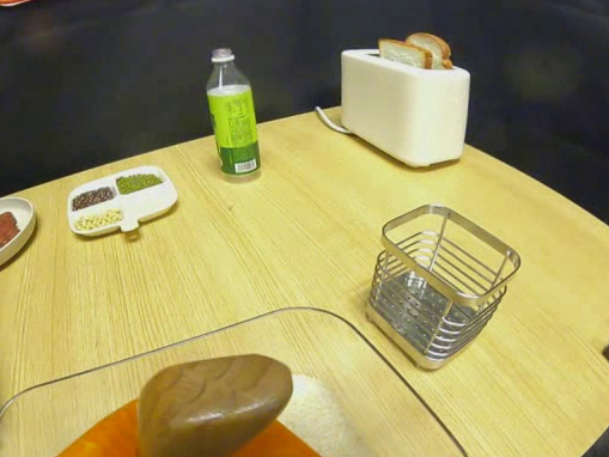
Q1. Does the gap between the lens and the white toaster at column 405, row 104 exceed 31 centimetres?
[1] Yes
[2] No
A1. [1]

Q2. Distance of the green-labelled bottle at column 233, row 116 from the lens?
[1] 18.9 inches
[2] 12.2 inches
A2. [1]

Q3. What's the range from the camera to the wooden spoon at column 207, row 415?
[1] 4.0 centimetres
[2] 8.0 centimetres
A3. [2]

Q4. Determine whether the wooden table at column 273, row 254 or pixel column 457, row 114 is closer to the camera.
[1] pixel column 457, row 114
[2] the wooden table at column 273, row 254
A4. [2]

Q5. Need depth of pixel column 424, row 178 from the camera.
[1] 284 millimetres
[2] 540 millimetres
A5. [2]

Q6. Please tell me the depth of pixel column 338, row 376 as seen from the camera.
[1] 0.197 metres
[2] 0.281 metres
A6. [2]

